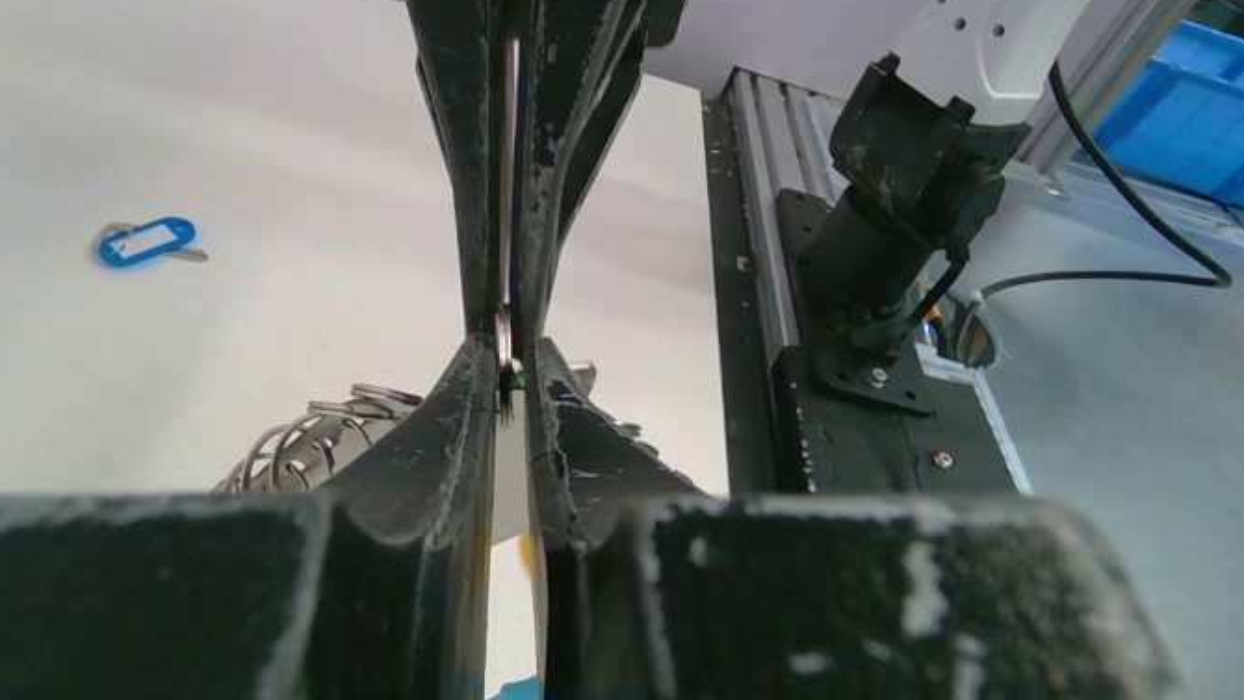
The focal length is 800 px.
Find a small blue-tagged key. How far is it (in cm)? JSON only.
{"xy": [140, 244], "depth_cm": 39.4}
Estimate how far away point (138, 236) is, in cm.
39.8
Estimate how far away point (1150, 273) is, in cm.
63.5
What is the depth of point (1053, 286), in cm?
58.6
